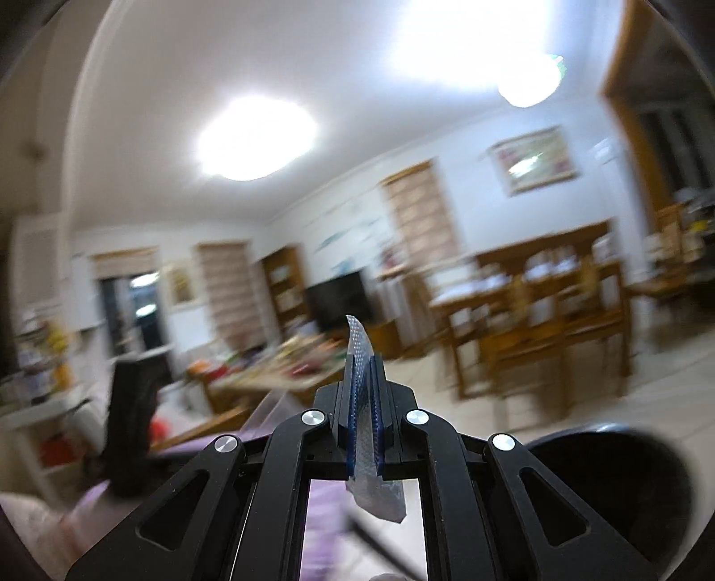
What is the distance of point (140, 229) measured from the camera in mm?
3078

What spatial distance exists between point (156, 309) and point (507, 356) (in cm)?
416.9

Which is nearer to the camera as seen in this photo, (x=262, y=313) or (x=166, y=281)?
(x=166, y=281)

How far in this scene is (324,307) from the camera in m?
4.171

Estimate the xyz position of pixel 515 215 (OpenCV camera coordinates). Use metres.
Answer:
(1.939, -1.048, 2.943)

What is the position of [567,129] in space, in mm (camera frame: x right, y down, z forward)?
(2645, -2160, 2248)

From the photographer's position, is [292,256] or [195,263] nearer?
[195,263]

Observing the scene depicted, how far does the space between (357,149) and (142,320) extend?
380.6 cm

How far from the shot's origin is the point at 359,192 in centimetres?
398.6

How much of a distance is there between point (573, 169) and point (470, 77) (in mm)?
1681

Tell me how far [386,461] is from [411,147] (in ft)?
13.342

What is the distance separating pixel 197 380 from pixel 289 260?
95.63 inches

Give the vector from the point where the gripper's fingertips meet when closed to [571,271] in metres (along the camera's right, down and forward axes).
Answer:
(1.168, -0.188, 1.063)

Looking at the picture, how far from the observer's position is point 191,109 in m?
1.616

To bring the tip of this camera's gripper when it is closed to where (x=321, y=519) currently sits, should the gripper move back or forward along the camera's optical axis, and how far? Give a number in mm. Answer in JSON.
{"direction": "forward", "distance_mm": 145}

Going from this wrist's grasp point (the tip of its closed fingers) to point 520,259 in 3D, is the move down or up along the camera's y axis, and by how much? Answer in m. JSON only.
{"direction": "up", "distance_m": 0.230}

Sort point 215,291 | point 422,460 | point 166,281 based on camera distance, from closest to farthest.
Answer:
point 422,460 → point 166,281 → point 215,291

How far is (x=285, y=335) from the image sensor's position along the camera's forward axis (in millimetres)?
4844

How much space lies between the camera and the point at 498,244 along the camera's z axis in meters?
3.121

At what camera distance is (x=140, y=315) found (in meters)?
2.987

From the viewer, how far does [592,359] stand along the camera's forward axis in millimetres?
1635

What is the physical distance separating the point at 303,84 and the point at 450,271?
9.276 ft

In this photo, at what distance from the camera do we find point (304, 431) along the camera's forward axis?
0.226ft

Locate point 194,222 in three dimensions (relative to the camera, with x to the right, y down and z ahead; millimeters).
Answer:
(-2735, -1271, 3884)

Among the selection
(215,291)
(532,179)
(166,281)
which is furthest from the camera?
(215,291)

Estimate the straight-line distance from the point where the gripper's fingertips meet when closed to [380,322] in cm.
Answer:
361.4

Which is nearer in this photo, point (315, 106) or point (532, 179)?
point (315, 106)
